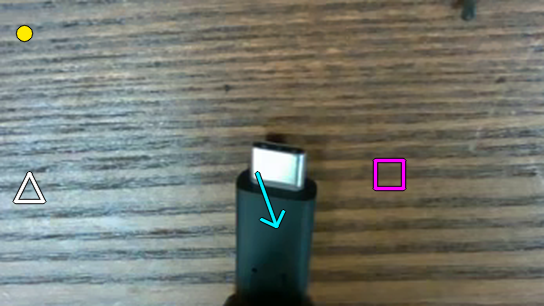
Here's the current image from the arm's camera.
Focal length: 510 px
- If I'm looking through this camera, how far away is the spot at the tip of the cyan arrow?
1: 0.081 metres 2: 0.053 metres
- 1
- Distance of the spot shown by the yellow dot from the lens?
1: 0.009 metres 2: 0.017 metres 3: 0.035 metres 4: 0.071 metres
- 4
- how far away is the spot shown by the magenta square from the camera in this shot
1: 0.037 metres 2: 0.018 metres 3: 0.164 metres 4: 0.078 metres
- 4
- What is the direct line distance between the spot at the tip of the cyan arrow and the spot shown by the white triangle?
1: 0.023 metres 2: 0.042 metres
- 2
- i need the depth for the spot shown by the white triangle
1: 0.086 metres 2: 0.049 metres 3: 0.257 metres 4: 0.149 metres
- 1
